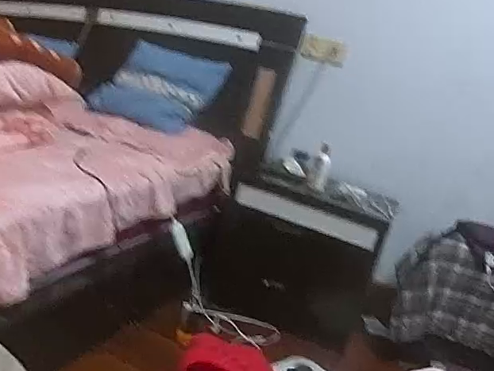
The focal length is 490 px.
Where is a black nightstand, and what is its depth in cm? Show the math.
Position in the image: (291, 253)
Endpoints: (218, 224), (370, 275)
Size in the image = √((370 - 218)² + (275 - 224)²) = 160 px
Real size ≈ 50.3 cm
Depth = focal length · real size / size in the image = 490 · 50.3 / 160 = 154.0 cm
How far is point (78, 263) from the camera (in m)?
1.086
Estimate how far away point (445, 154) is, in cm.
162.8
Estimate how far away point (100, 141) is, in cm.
141.2
